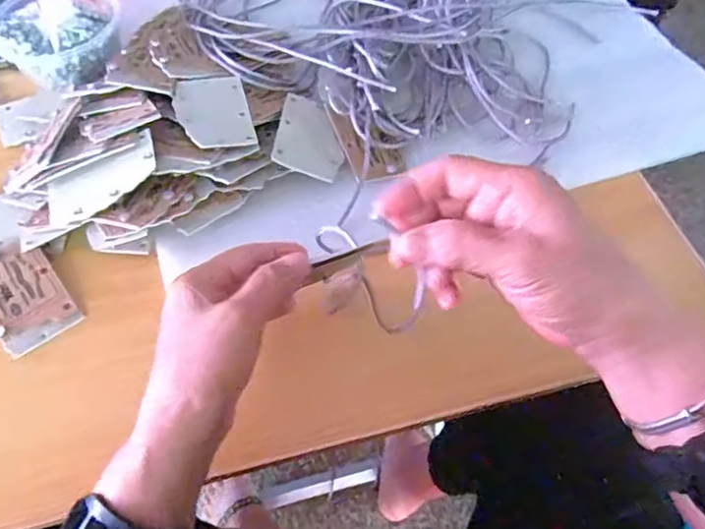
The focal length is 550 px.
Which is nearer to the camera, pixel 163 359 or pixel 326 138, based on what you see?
pixel 163 359

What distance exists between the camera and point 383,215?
280mm

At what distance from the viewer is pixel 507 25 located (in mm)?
535

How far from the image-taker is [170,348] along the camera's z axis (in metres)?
0.270

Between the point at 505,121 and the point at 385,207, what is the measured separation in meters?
0.239

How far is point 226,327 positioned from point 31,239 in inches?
8.14

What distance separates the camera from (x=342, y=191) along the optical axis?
16.53 inches

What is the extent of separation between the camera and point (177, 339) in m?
0.270

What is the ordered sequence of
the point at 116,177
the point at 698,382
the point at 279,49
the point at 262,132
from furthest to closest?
the point at 279,49
the point at 262,132
the point at 116,177
the point at 698,382

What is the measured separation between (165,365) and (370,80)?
0.967ft

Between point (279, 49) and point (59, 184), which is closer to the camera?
point (59, 184)

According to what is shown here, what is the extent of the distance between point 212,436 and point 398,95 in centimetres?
33.4

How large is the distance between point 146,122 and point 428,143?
0.219 m

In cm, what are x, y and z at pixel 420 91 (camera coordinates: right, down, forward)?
(5.9, -15.0, 48.2)

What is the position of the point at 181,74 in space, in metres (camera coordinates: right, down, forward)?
(-0.140, -0.155, 0.441)

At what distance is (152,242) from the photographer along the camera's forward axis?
0.392 metres

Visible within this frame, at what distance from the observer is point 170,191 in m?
0.385

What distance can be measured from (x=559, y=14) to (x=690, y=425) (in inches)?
17.66

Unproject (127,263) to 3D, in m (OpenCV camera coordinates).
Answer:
(-0.162, -0.001, 0.387)

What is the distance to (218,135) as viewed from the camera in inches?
15.94

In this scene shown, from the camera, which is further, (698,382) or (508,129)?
(508,129)

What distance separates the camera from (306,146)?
43.1 centimetres

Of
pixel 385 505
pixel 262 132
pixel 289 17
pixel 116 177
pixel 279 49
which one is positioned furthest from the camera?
pixel 385 505
